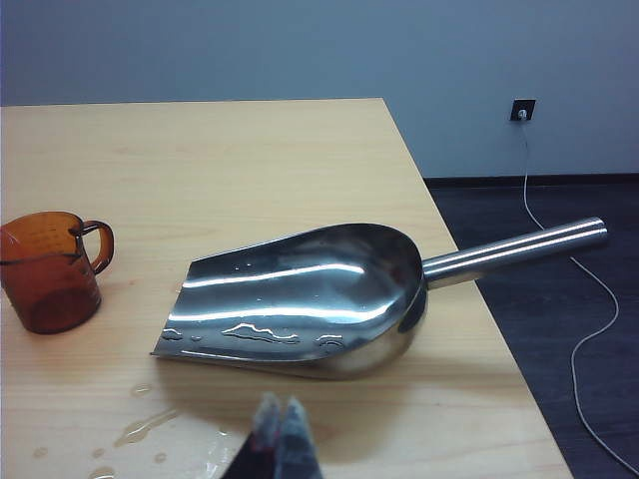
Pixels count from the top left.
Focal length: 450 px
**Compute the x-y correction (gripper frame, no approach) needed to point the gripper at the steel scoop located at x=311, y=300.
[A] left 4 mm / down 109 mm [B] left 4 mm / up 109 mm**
A

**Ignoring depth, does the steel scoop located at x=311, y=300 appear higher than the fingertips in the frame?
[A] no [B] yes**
B

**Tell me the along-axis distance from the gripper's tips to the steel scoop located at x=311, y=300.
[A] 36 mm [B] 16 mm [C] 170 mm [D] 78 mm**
C

